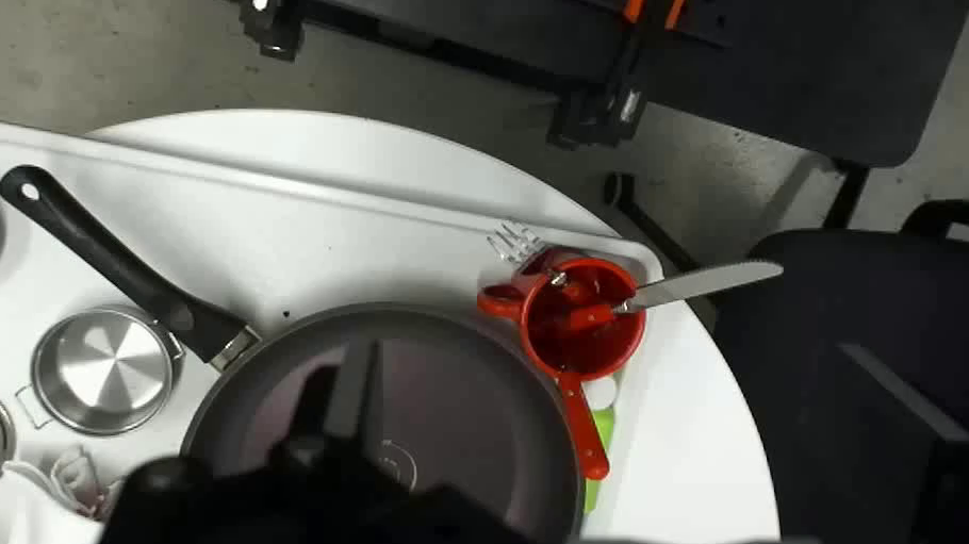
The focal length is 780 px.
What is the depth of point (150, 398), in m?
0.595
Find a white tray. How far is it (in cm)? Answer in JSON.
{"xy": [337, 259], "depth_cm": 60.0}
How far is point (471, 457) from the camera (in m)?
0.616
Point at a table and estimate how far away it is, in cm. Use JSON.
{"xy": [709, 470], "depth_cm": 66.5}
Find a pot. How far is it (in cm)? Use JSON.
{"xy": [103, 368], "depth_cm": 59.2}
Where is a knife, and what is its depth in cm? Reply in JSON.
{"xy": [715, 281], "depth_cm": 55.6}
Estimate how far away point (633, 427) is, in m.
0.650
